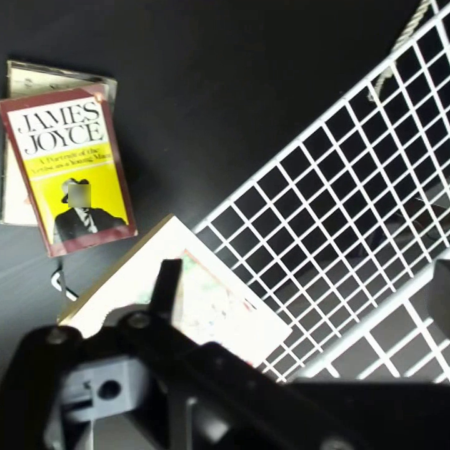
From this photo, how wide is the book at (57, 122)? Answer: 10.3 centimeters
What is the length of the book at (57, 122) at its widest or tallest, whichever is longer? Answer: 17.8 centimeters
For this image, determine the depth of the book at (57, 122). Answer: 47.9 centimeters
